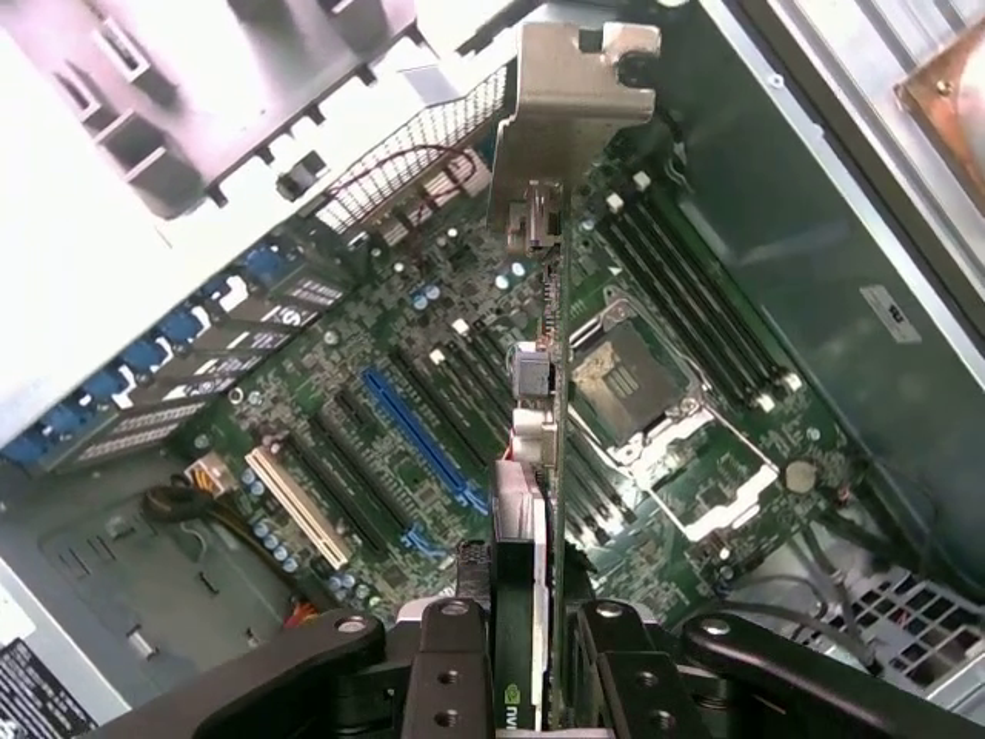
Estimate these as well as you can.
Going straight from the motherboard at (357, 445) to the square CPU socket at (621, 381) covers sixteen centimetres.
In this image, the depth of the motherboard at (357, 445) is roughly thirty-seven centimetres.
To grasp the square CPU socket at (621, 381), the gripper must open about five centimetres.
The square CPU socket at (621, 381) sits thirty-seven centimetres from the camera.
